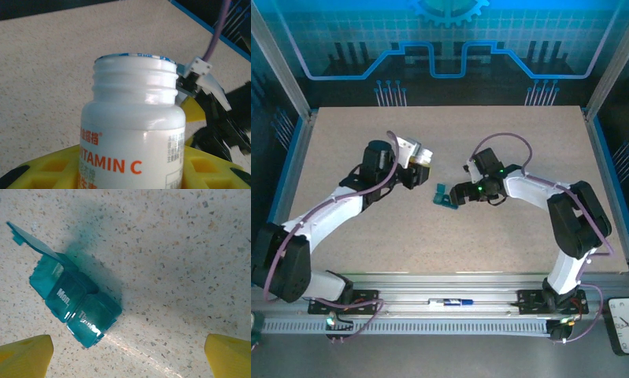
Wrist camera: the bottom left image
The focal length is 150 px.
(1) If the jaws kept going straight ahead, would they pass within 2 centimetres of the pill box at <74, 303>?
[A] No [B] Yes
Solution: A
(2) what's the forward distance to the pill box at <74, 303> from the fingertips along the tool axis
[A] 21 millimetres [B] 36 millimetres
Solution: B
